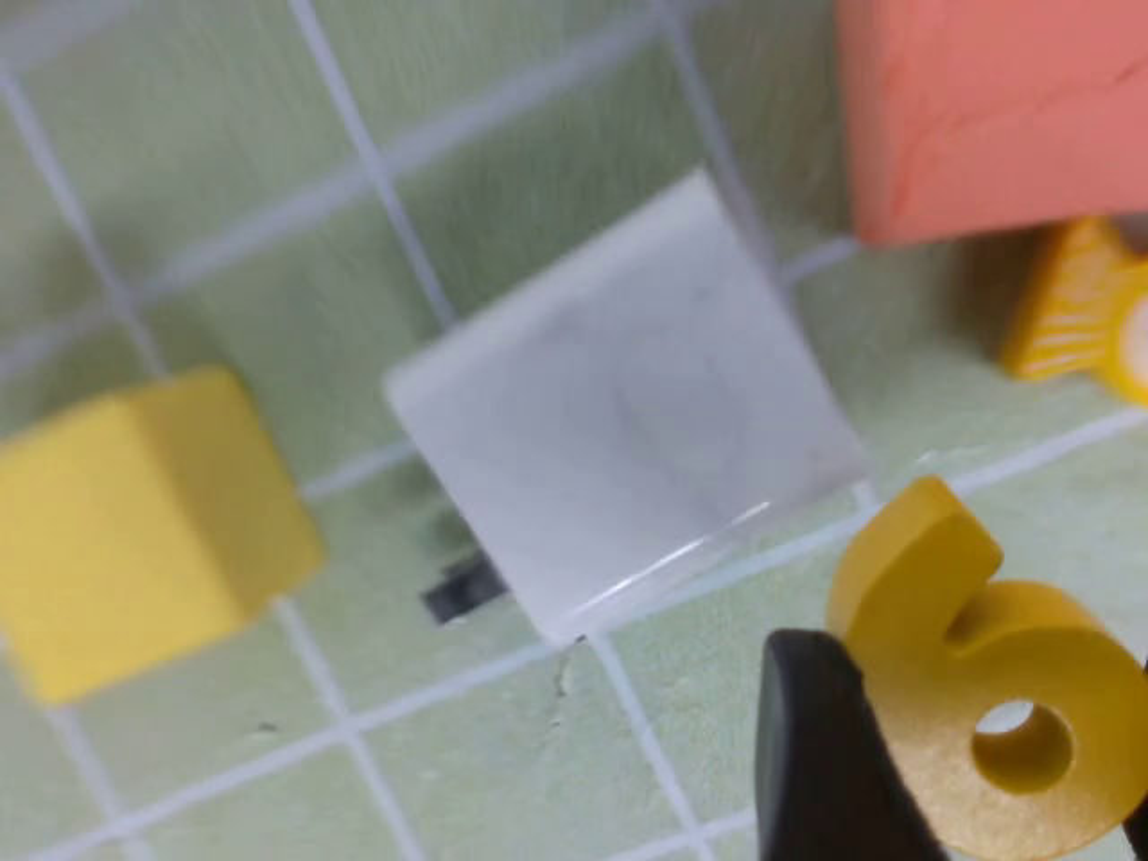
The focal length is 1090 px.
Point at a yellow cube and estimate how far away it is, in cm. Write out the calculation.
Pixel: (135, 528)
Opposite edges: (78, 406), (192, 652)
Apparent span = sqrt((192 - 78)^2 + (652 - 406)^2) = 271 px
Actual span ≈ 3.7 cm
Depth = focal length * actual span / apparent span = 1090 * 3.7 / 271 = 14.9 cm
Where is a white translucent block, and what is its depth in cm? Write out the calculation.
Pixel: (619, 406)
Opposite edges: (462, 514), (795, 321)
Apparent span = sqrt((795 - 462)^2 + (514 - 321)^2) = 385 px
Actual span ≈ 5.0 cm
Depth = focal length * actual span / apparent span = 1090 * 5.0 / 385 = 14.2 cm
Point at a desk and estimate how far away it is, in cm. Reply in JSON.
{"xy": [216, 232], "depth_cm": 17.4}
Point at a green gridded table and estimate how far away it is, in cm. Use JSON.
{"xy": [198, 198], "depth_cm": 17.3}
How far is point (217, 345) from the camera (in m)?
0.178
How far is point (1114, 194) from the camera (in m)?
0.126
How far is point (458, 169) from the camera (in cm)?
16.8
